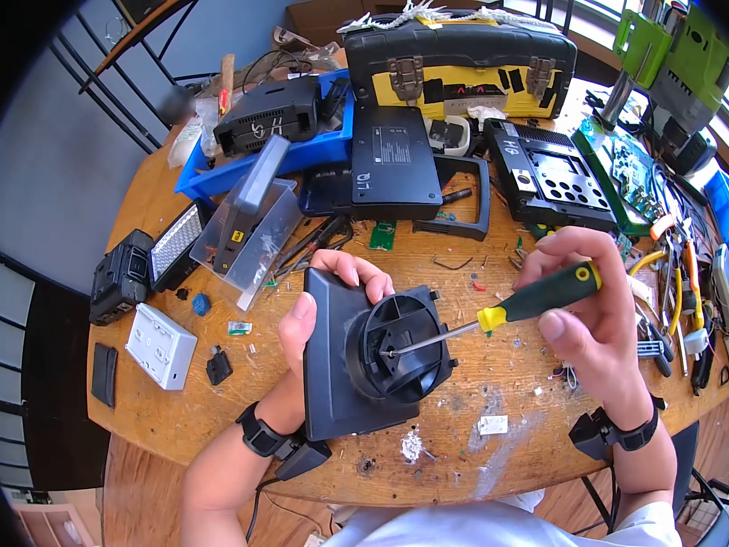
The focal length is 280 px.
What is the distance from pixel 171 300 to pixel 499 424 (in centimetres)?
51.6

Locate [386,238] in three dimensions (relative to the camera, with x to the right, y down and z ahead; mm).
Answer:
(27, -44, 346)

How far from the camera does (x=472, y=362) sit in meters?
0.275

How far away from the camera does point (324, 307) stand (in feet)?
0.687

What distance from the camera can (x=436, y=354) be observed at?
0.804 feet

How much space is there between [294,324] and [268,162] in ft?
0.548

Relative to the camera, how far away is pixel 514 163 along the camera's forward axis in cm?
29.2

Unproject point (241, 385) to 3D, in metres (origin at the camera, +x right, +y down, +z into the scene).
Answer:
(-0.164, 0.140, 0.321)

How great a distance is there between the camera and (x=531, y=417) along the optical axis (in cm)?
23.8

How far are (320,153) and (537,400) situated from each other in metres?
0.399

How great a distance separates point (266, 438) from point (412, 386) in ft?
0.500

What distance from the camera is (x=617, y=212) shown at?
0.278 metres

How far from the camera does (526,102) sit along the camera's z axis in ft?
1.131

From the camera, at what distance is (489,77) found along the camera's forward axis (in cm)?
31.2

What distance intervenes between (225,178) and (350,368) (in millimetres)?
351

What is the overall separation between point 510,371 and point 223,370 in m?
0.360

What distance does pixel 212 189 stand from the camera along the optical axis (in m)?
0.395

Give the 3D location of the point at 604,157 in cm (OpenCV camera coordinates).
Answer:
(37.2, -20.3, 29.5)
